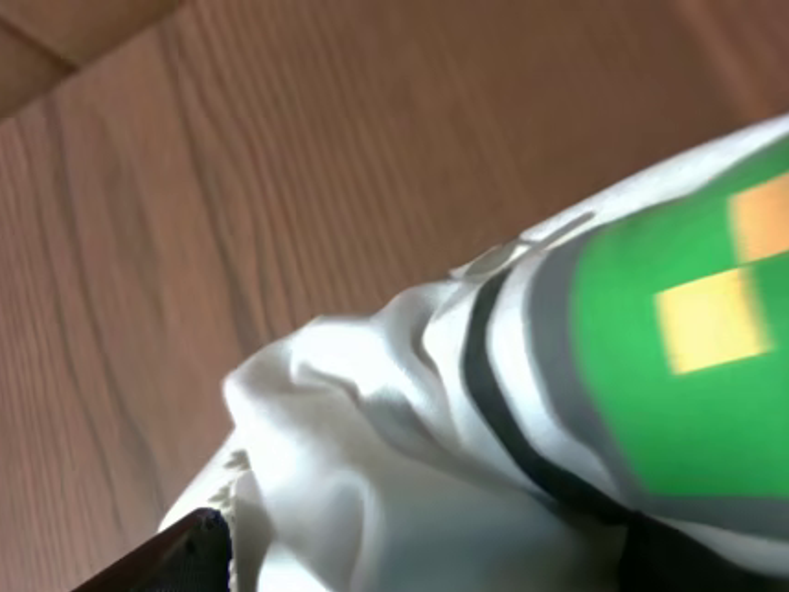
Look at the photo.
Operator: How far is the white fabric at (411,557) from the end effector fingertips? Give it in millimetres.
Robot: 6 mm
